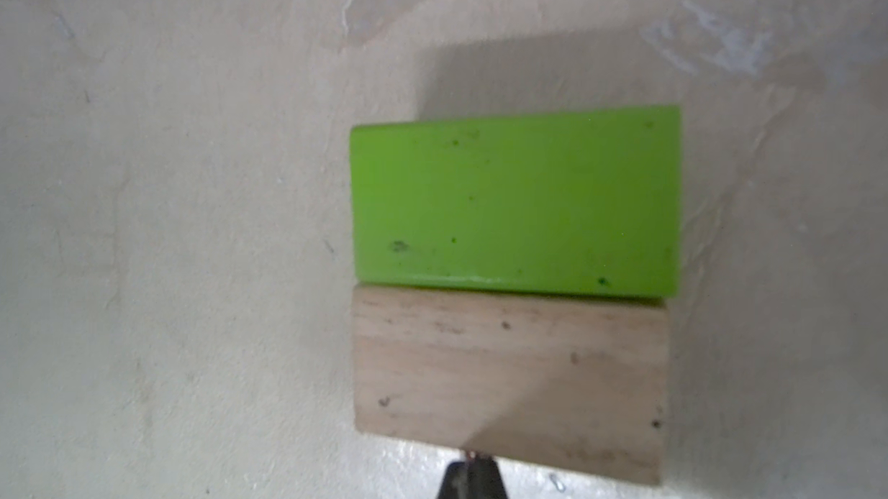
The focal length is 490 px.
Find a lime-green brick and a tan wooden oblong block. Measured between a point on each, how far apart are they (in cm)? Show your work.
Lime-green brick: at (529, 204), depth ~ 8.5 cm
Tan wooden oblong block: at (529, 378), depth ~ 8.8 cm
Difference across the image ~ 2.9 cm
Depth difference = 8.8 - 8.5 = 0.3 cm
Total distance = sqrt(difference across the image**2 + depth difference**2) = sqrt(2.9**2 + 0.3**2) = 2.9 cm
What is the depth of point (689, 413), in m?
0.11
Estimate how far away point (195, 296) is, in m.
0.15
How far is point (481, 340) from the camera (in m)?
0.09
